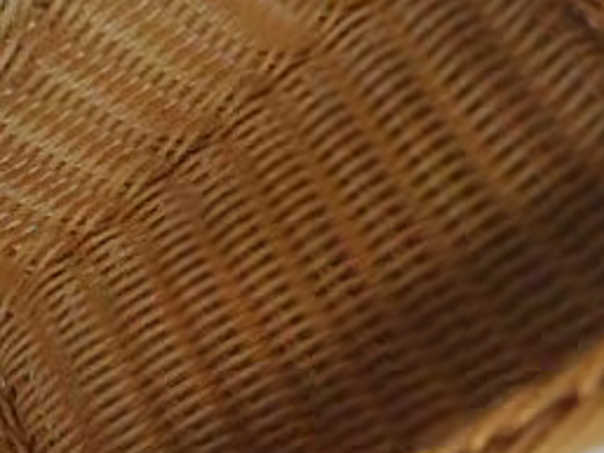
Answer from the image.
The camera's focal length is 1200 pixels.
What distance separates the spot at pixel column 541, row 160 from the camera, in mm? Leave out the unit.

317

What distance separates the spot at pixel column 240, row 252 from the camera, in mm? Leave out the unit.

358

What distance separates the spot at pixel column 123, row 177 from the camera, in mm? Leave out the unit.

373

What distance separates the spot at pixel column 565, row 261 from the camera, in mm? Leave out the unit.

309

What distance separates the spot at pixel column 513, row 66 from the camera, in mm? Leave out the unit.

327

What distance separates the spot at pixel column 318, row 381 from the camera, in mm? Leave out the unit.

336

